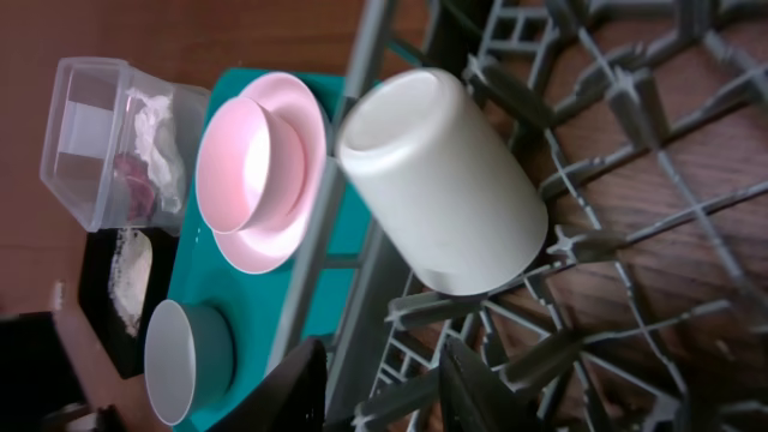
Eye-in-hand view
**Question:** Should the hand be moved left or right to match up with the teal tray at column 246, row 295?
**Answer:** left

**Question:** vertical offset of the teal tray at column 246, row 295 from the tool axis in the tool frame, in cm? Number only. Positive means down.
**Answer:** 17

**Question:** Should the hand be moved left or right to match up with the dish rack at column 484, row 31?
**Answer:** right

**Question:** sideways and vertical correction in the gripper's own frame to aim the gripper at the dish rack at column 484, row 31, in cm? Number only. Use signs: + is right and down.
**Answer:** 6, -7

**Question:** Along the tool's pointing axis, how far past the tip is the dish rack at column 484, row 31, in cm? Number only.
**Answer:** 20

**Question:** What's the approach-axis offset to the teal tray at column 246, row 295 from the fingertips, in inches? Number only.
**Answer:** 10

